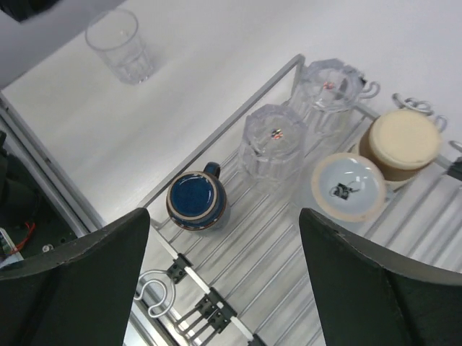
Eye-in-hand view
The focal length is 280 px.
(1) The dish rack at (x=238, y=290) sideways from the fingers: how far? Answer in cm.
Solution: Right: 1.4 cm.
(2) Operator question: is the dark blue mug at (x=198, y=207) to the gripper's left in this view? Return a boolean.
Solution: True
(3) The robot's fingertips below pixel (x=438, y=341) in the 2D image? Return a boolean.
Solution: False.
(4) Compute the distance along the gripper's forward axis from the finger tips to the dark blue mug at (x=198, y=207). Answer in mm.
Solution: Approx. 74 mm.
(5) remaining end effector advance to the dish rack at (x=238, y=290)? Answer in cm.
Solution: Approx. 3.9 cm.
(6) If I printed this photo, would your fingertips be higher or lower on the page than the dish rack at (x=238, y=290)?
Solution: Higher.
